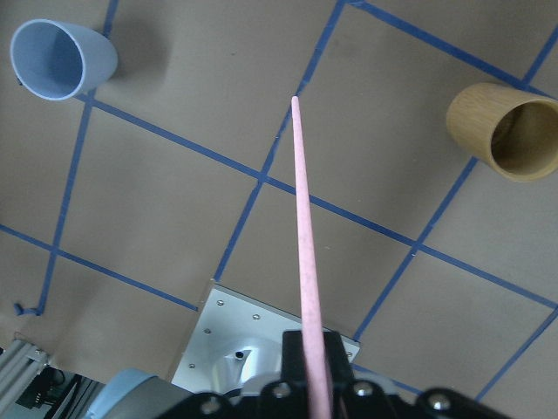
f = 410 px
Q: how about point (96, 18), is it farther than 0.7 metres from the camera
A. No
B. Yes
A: A.
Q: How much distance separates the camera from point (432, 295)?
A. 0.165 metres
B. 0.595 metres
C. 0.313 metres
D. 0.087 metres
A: B.
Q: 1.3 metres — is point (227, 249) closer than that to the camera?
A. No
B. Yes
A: B.
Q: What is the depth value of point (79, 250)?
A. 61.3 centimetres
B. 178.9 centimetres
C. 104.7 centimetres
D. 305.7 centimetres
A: A.
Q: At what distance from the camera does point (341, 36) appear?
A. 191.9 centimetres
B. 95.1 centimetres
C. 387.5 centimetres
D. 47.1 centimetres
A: D.
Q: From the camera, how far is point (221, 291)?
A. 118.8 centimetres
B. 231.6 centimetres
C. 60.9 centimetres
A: C.
